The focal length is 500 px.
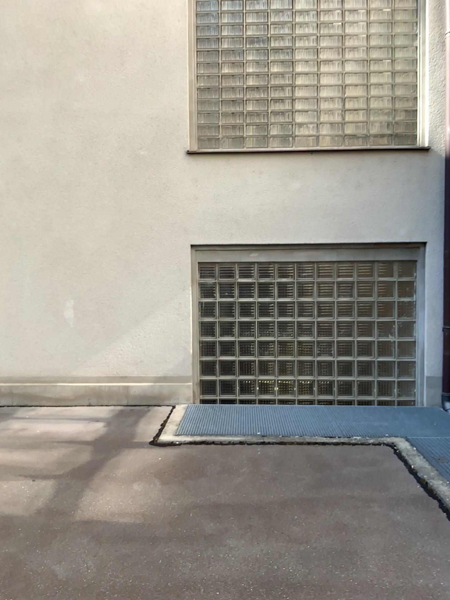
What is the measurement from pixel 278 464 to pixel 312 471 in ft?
0.84

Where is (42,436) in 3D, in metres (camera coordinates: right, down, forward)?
(-1.56, 1.17, 4.27)

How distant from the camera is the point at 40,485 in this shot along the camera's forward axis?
3.31 meters

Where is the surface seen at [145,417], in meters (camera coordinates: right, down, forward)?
(-0.77, 1.13, 4.80)

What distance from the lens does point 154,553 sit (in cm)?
251

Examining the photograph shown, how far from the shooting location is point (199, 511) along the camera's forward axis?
294 cm

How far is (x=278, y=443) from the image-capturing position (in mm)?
4105

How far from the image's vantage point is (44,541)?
2.63 meters

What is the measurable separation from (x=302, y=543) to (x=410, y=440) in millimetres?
1857

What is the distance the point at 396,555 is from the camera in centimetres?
245

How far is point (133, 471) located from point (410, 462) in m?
1.98

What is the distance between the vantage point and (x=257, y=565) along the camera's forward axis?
2.39 m

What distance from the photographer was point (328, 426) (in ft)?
14.6

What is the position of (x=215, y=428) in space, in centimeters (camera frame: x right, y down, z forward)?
(-9, 116, 445)

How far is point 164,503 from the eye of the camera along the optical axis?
3041 millimetres
